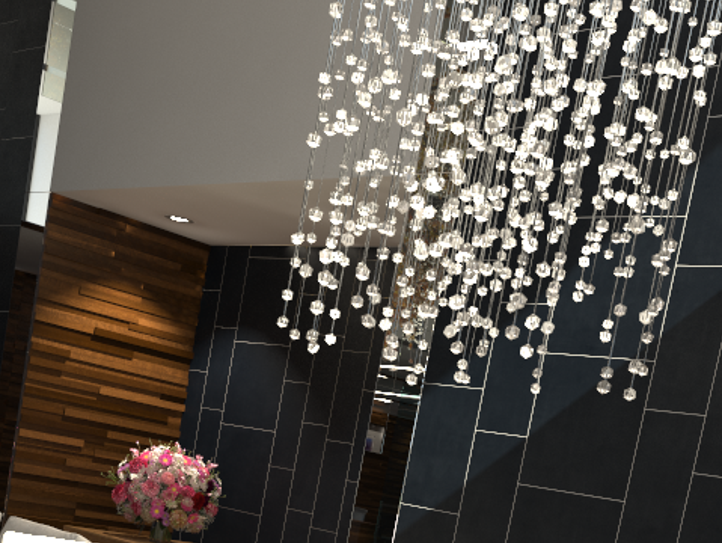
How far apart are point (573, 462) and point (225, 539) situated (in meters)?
4.01

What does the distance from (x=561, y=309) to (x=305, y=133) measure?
2004 mm

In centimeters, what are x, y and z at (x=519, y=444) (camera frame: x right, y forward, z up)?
(68, 566, -71)

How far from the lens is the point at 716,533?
489cm

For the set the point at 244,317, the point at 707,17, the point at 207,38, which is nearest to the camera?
the point at 707,17

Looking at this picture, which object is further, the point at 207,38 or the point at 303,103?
the point at 207,38

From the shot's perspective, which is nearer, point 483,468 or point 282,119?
point 483,468

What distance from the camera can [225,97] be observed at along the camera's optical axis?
768 centimetres

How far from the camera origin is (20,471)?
856cm

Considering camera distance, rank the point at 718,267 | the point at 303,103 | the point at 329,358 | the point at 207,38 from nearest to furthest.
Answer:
the point at 718,267
the point at 303,103
the point at 207,38
the point at 329,358

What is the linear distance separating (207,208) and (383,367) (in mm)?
2387

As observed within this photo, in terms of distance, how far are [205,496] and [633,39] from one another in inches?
186

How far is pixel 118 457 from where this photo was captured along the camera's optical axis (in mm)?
9090

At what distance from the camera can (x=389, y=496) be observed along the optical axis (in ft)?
20.1

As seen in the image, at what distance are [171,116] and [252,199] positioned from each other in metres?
0.68

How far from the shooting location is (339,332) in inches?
336

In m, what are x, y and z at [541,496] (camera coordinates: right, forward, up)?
(0.77, 5.50, -0.91)

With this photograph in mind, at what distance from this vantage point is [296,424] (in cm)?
862

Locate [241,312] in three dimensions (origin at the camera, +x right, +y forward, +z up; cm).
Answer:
(-82, 927, -28)

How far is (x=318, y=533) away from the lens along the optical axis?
8232mm

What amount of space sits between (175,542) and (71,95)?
9.35ft

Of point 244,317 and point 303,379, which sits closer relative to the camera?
point 303,379

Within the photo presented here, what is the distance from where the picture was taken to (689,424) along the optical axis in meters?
5.11
